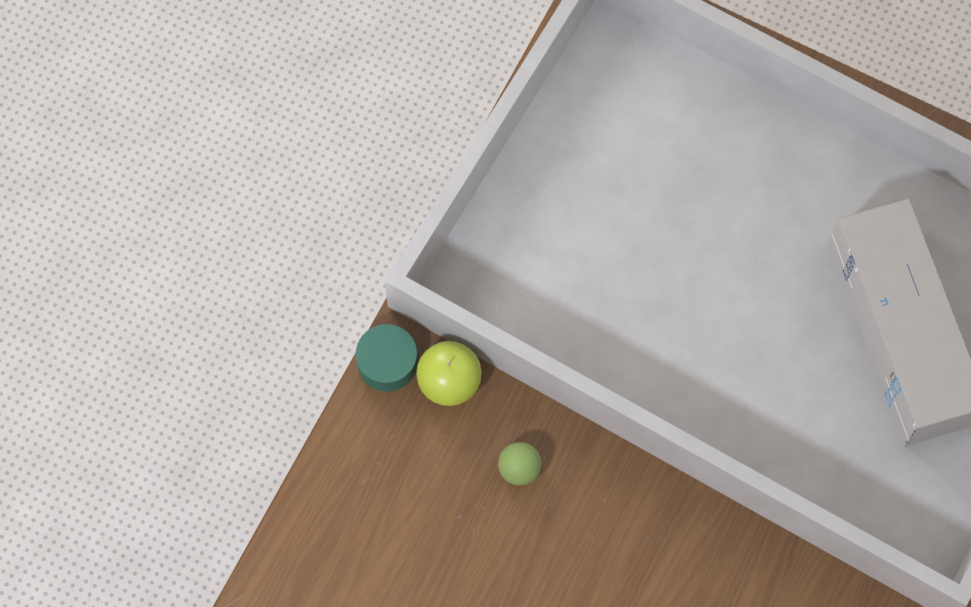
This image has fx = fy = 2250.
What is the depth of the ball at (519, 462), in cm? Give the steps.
True span ≈ 3.9 cm
Edge pixels: (519, 442), (519, 485)
Span in the image = 485 - 442 = 43 px
Depth = focal length * true span / span in the image = 2250 * 3.9 / 43 = 204.1 cm
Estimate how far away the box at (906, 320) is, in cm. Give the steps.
True span ≈ 22.0 cm
Edge pixels: (866, 210), (948, 432)
Span in the image = sqrt((948 - 866)^2 + (432 - 210)^2) = 237 px
Depth = focal length * true span / span in the image = 2250 * 22.0 / 237 = 208.9 cm
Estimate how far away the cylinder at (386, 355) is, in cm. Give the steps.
True span ≈ 6.3 cm
Edge pixels: (386, 324), (386, 391)
Span in the image = 391 - 324 = 67 px
Depth = focal length * true span / span in the image = 2250 * 6.3 / 67 = 211.6 cm
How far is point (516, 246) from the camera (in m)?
2.17
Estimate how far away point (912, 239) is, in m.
2.10
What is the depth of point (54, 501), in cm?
278.1
